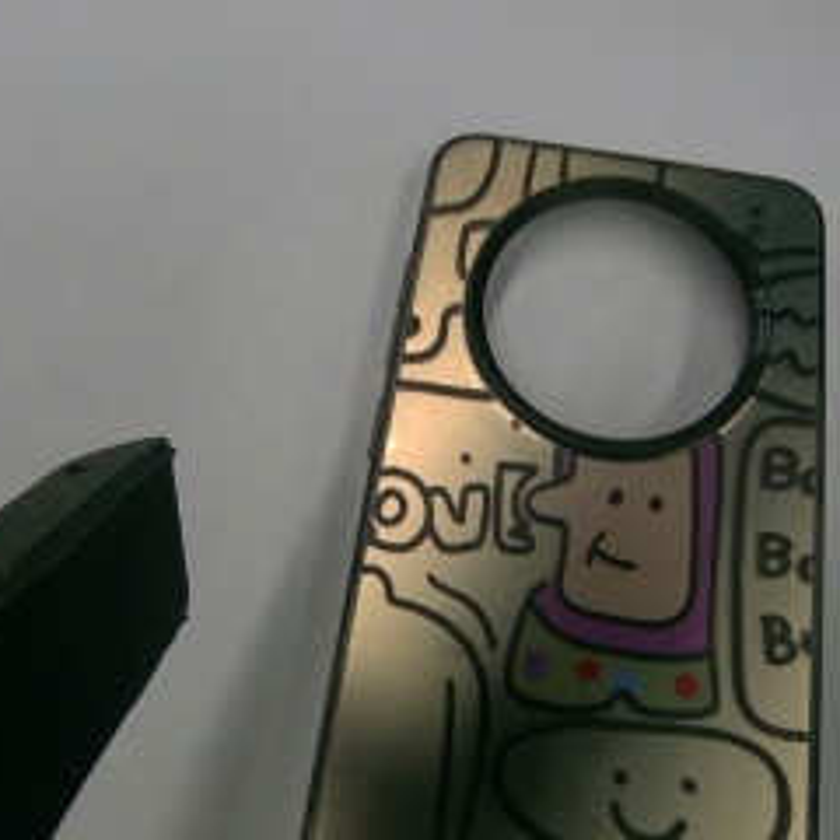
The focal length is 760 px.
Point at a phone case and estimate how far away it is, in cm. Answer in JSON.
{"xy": [575, 677], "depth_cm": 12.2}
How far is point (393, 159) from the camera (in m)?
0.16
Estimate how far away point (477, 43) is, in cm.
16.8
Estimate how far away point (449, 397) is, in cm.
13.5
